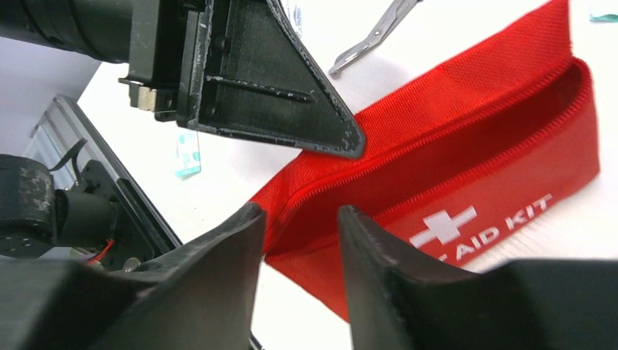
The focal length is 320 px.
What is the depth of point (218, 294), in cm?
7.3
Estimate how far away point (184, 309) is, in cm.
5.4
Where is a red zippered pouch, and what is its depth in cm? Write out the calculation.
Position in the image: (479, 154)
Edges: (274, 268), (591, 82)
Size in pixels = sqrt((591 - 274)**2 + (268 - 82)**2) = 368 px
Physical size ~ 16.4 cm
Depth = focal length * physical size / size in pixels = 320 * 16.4 / 368 = 14.3 cm
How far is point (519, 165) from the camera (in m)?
0.144
